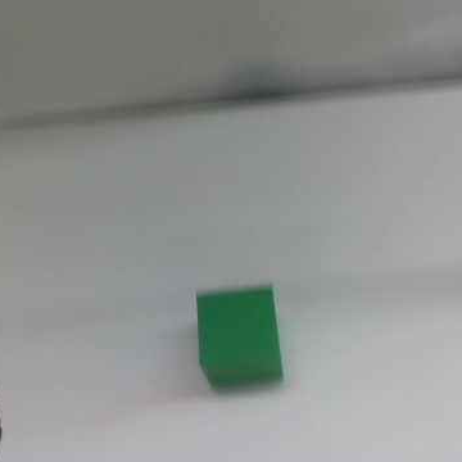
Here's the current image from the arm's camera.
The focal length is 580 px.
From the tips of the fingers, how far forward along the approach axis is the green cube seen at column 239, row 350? 8.5 inches
